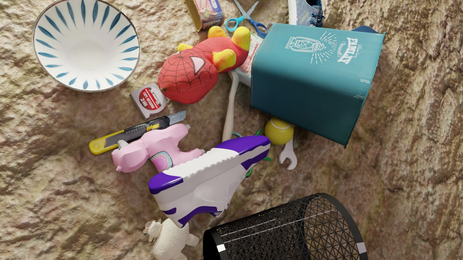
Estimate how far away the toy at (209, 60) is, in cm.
67.6
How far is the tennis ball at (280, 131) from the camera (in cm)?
75.1
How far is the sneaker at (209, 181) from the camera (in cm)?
60.8
